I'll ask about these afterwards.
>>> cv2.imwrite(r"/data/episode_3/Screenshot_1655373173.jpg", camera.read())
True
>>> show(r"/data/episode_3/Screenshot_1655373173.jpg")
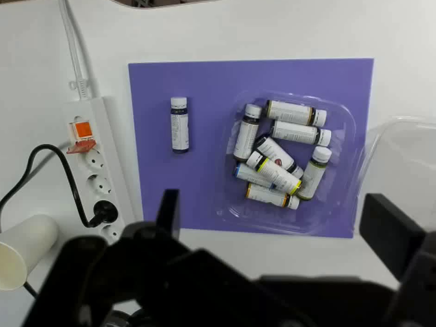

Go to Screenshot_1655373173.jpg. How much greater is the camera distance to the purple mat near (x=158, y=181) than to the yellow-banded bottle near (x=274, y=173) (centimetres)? 7.5
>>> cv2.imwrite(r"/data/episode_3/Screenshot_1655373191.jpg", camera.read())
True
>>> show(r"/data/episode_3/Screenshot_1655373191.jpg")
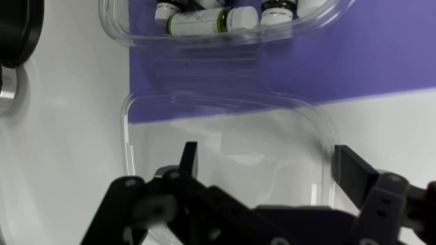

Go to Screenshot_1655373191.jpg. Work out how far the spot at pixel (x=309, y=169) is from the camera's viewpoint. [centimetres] 17.8
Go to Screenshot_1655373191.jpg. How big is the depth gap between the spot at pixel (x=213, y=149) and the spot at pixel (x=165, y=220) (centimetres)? 10.1
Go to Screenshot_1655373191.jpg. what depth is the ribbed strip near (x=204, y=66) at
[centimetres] 22.2
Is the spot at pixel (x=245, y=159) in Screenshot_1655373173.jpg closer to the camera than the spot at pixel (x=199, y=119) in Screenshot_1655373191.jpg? Nope
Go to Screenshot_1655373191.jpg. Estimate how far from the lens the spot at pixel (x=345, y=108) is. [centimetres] 16.9
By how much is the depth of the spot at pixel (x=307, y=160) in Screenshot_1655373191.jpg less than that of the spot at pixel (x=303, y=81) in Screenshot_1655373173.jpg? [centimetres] 27.5
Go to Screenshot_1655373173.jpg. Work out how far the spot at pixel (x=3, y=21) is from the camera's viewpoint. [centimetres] 48.4
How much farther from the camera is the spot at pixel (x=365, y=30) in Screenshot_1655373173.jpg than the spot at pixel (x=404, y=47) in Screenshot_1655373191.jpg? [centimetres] 27.2
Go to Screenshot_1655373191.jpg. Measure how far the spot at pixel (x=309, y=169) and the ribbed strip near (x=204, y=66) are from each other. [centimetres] 12.2
